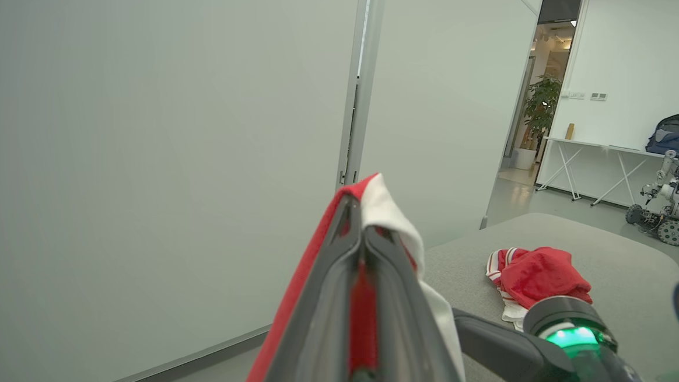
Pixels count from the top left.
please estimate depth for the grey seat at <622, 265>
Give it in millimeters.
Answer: 718 mm.
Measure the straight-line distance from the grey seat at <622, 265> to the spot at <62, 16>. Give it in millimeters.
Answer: Somewhere around 1280 mm.
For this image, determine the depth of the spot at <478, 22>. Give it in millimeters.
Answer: The camera is 953 mm from the spot at <478, 22>.
